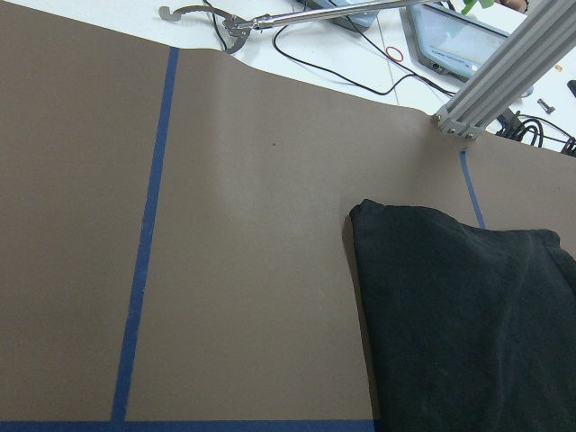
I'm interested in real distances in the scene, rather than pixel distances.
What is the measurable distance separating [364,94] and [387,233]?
382 millimetres

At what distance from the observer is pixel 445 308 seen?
0.43 meters

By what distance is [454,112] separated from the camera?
0.56 m

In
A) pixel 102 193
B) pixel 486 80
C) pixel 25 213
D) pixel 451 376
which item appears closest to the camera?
pixel 25 213

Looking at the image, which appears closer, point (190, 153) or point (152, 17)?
point (190, 153)

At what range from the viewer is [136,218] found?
14.43 inches

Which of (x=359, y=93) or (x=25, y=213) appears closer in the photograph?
(x=25, y=213)

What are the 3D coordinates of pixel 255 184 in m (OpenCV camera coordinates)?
(-0.034, -0.034, 0.431)

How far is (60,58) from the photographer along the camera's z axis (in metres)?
0.42

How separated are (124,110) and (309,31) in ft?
1.60

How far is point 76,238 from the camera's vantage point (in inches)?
13.38

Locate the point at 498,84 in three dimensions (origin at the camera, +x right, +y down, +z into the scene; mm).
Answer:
(261, -167, 520)

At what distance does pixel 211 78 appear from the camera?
1.586ft

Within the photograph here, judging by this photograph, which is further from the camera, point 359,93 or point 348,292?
point 359,93

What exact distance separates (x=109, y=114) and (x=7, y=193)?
0.12 meters

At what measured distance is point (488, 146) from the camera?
2.031 ft

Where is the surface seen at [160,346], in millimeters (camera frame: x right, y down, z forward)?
(-98, 98, 322)

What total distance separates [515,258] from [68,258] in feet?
1.61

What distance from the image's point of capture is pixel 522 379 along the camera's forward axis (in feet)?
1.41

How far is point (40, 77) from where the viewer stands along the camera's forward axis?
402mm

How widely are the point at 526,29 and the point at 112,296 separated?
0.51 m

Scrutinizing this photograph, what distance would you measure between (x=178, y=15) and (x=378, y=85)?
0.37 m

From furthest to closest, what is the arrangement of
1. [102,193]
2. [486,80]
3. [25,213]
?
[486,80] → [102,193] → [25,213]
